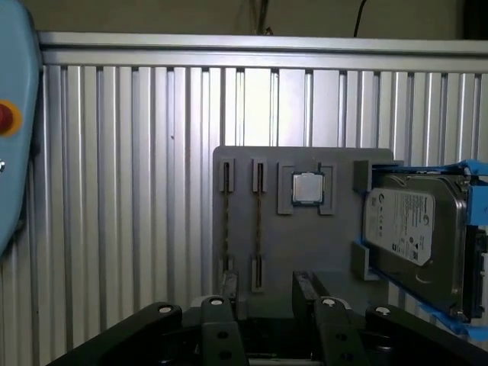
[INFO] required jaw opening for the chip: 3.3 centimetres
[INFO] the slatted counter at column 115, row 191 observed depth: 34.6 centimetres
[INFO] the ram at column 258, row 229–the chip at column 306, row 188 distance: 7.0 centimetres
[INFO] farthest of the ram and the hard drive: the ram
[INFO] measured distance the gray tray at column 305, row 244 to the slatted counter: 22.6 centimetres
